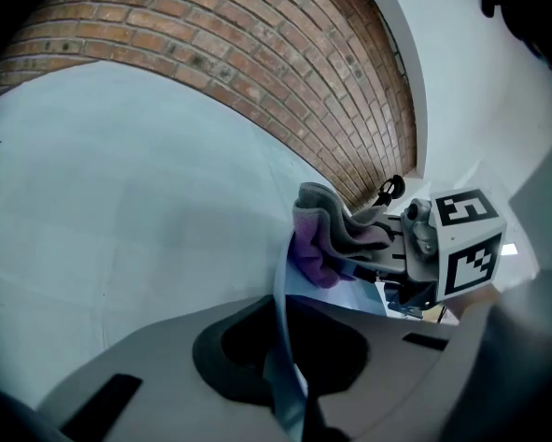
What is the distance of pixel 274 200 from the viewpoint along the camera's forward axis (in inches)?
8.70

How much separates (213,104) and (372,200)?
1402 millimetres

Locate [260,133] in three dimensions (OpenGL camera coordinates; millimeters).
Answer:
(-51, 288, -419)

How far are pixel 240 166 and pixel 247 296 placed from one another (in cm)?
18.6

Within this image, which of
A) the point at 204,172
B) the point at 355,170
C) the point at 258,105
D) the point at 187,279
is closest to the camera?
the point at 187,279

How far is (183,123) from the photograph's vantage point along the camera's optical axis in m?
0.175

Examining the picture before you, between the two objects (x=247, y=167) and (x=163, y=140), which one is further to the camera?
(x=247, y=167)

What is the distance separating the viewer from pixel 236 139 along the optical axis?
266mm

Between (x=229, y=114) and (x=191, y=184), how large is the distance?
34.7 centimetres

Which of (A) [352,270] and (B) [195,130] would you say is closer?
(A) [352,270]

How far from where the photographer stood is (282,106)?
43.6cm

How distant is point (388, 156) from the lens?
768mm

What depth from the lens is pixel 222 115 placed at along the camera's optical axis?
0.305 m

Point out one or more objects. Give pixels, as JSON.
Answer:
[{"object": "plate", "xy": [349, 292]}]

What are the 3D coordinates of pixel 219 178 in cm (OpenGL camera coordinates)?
(-6.9, 5.3, -16.3)

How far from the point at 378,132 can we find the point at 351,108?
0.858ft

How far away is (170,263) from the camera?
79mm

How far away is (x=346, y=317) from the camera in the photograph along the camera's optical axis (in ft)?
0.202
